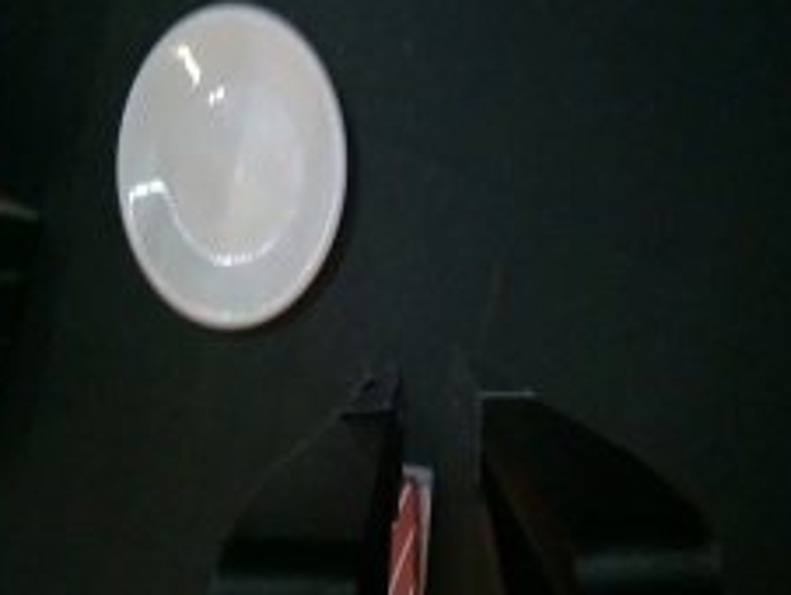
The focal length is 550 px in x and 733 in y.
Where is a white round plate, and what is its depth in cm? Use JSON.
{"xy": [232, 159], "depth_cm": 22.8}
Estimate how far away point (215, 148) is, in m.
0.228
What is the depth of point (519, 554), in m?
0.112
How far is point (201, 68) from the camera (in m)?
0.227
